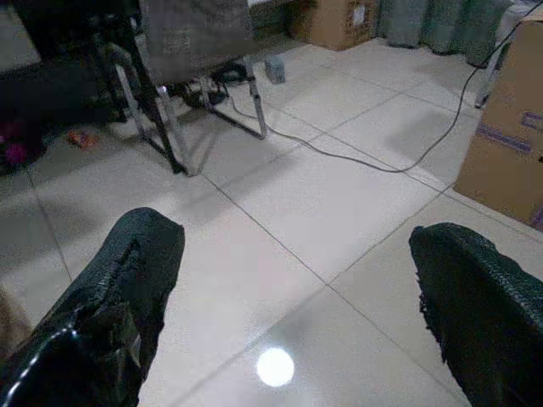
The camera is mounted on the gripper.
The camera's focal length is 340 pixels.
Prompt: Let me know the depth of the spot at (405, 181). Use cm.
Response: The spot at (405, 181) sits about 120 centimeters away.

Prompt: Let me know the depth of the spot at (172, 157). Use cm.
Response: The spot at (172, 157) sits about 131 centimeters away.

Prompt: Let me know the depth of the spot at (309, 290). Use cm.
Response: The spot at (309, 290) sits about 92 centimeters away.

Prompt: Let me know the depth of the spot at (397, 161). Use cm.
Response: The spot at (397, 161) sits about 129 centimeters away.

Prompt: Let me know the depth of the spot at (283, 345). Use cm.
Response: The spot at (283, 345) sits about 82 centimeters away.

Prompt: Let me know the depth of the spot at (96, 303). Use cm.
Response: The spot at (96, 303) sits about 6 centimeters away.

